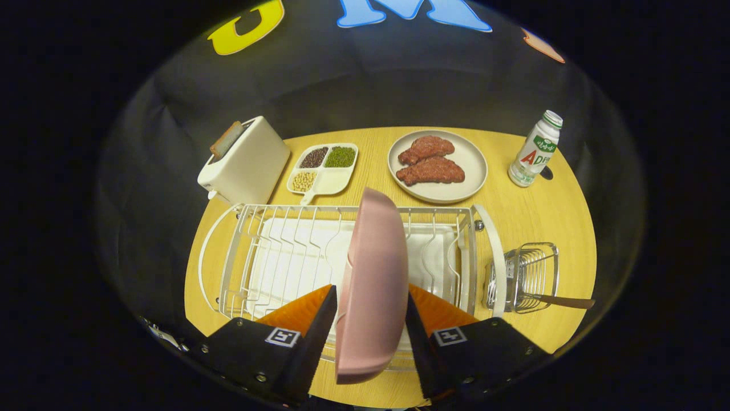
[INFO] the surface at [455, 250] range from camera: 261 millimetres.
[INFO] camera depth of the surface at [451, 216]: 289 millimetres.
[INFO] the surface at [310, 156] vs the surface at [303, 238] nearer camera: The surface at [303, 238].
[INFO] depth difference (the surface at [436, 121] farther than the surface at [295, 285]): 149 millimetres.
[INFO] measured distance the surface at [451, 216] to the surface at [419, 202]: 65 millimetres.
